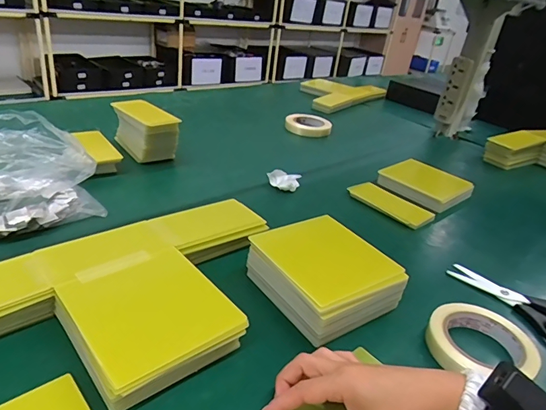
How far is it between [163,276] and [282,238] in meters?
0.164

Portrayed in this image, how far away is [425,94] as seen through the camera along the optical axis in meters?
1.331

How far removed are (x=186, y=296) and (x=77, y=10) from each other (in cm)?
243.9

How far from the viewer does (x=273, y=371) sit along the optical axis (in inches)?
15.80

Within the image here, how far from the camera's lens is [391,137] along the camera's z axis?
1143mm

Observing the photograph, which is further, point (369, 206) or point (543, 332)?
point (369, 206)

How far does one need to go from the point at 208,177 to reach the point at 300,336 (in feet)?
1.377

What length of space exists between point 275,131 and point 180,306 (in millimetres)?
666

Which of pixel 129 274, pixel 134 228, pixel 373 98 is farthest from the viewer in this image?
pixel 373 98

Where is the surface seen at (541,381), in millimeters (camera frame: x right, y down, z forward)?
(284, 186, 434)

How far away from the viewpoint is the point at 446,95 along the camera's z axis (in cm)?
105.4

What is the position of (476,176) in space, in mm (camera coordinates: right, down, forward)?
(469, -66, 944)

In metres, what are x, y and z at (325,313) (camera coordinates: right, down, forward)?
(0.053, 0.110, 0.417)

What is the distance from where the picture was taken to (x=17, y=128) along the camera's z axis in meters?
0.716

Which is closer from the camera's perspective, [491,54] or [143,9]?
[491,54]

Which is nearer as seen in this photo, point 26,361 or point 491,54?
point 26,361

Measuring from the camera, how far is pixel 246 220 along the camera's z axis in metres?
0.556

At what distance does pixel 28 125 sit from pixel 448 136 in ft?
3.226

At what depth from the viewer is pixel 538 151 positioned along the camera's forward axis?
1008 millimetres

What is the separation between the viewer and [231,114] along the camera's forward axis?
1.097 metres

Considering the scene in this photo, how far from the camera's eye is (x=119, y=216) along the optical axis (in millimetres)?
610

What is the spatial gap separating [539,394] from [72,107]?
39.62 inches

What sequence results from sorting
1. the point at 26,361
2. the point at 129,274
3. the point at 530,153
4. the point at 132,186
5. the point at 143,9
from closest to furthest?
the point at 26,361
the point at 129,274
the point at 132,186
the point at 530,153
the point at 143,9
